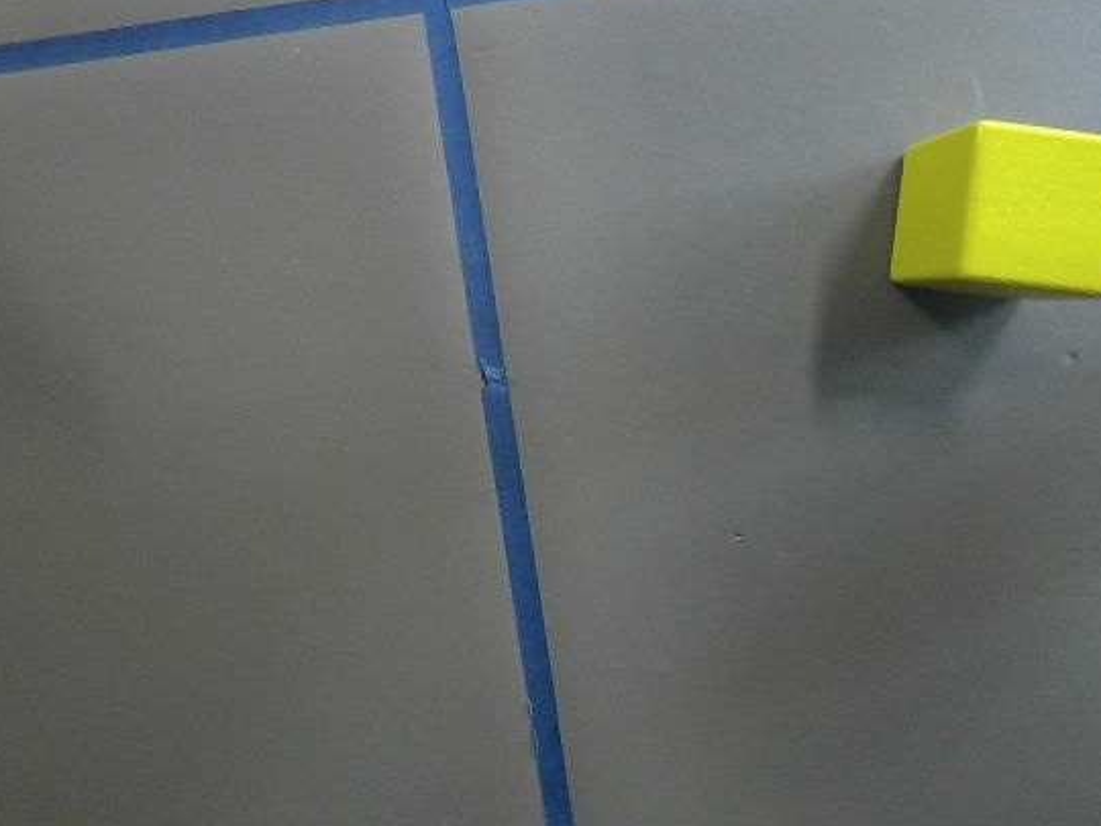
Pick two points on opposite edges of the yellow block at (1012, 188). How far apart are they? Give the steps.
Actual span ≈ 5.2 cm
Endpoints: (1002, 293), (1019, 123)
Span in the image = √((1019 - 1002)² + (293 - 123)²) = 171 px
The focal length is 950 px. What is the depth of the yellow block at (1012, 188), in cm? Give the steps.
Distance from the camera = focal length · actual span / span in the image = 950 · 5.2 / 171 = 28.9 cm
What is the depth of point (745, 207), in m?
0.337
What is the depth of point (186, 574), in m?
0.335
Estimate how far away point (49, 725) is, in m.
0.335
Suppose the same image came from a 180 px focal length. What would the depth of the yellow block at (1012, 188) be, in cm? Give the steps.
Distance from the camera = focal length · actual span / span in the image = 180 · 5.2 / 171 = 5.5 cm
